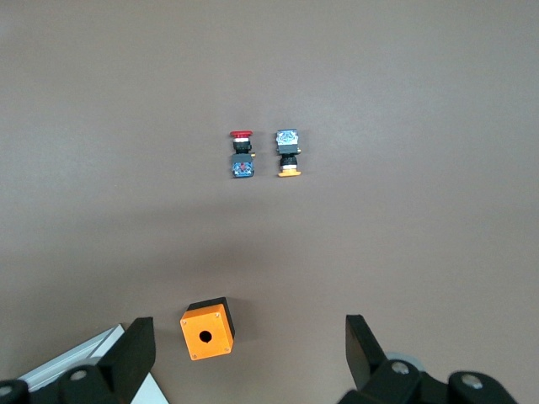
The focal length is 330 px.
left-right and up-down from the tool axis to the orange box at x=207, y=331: 9.6 centimetres left; 20.6 centimetres down
